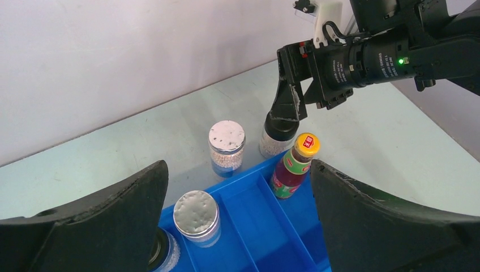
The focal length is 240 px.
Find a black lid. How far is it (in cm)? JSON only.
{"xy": [281, 128], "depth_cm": 43.6}
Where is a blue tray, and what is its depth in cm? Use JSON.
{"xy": [270, 241], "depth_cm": 43.9}
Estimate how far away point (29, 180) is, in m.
0.471
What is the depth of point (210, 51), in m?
0.538
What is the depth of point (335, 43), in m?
0.322
